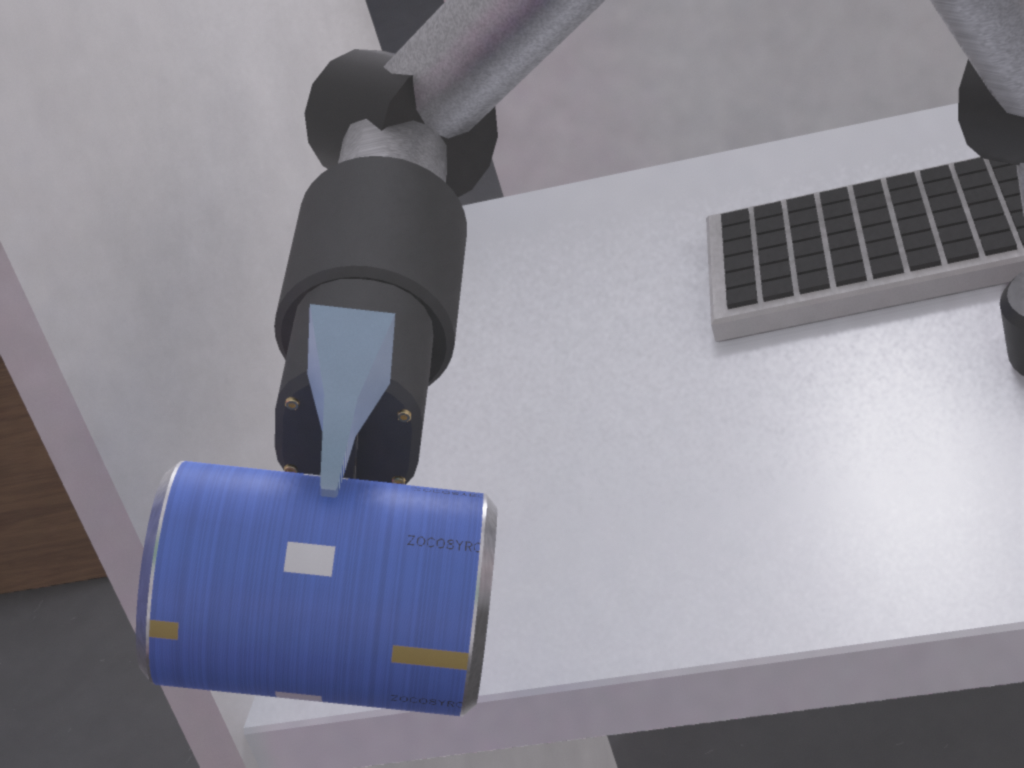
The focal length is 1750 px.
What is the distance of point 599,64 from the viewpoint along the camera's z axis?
1413 mm

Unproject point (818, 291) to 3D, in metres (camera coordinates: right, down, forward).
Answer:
(0.159, -0.048, 0.907)

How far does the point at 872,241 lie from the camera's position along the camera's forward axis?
0.932 m

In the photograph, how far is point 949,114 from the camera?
3.548ft

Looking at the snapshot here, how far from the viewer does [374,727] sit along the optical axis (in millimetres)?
736

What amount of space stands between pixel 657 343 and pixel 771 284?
6.8cm

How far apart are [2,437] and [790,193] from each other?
1331 mm

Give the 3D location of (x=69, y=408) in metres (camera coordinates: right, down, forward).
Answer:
(-0.166, 0.009, 0.657)

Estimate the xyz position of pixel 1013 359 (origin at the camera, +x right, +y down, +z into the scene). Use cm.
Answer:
(23.2, -1.1, 81.0)

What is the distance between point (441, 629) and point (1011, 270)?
0.453m

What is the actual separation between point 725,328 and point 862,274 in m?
0.075

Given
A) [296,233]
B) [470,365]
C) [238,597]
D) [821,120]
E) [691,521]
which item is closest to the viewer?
[238,597]

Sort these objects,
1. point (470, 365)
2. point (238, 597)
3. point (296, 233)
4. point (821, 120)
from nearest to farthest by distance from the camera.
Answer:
point (238, 597) < point (296, 233) < point (470, 365) < point (821, 120)

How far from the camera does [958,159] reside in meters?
1.025

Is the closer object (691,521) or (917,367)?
(691,521)

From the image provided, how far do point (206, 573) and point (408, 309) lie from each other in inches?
5.68

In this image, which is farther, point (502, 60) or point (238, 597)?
point (502, 60)

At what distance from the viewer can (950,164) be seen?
0.990m

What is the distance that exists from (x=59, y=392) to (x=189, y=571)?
0.457ft

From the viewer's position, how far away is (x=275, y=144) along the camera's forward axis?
91.1 centimetres

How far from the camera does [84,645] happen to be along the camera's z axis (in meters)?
2.091

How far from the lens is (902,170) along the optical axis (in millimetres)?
1033

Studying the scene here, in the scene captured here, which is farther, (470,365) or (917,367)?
(470,365)
